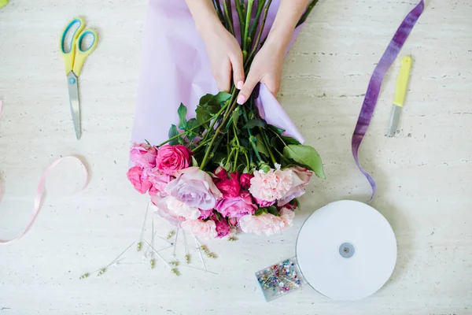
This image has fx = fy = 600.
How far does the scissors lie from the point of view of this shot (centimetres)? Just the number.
108.3

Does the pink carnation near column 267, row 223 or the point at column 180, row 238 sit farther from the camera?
point at column 180, row 238

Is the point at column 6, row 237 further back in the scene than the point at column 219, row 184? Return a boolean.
True

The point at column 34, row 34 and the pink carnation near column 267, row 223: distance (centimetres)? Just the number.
59.2

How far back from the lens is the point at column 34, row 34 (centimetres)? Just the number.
110.5

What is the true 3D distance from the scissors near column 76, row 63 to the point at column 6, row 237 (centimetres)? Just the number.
33.6

